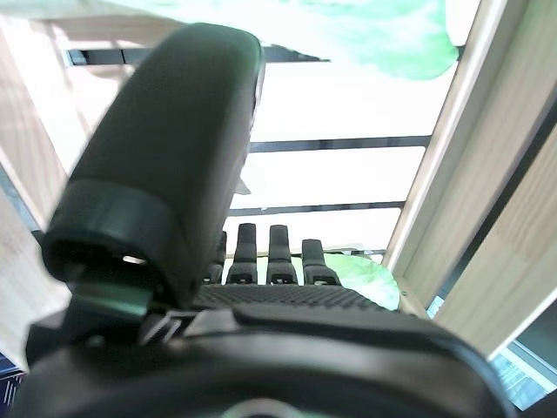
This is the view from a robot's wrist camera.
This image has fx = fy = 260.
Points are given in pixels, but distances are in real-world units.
the spot at pixel x=412, y=48 to the spot at pixel x=439, y=17 straight line: 0.028 metres
depth reading for the spot at pixel x=439, y=17: 0.177 metres
camera proximity the spot at pixel x=490, y=342 vs the spot at pixel x=412, y=48: The spot at pixel x=412, y=48
far object the spot at pixel x=450, y=276 vs the spot at pixel x=282, y=14: The spot at pixel x=450, y=276
viewer distance to the spot at pixel x=23, y=50: 0.162 metres
depth of the spot at pixel x=45, y=91: 0.180 metres
the spot at pixel x=45, y=91 distance from the spot at pixel x=282, y=14: 0.170 metres
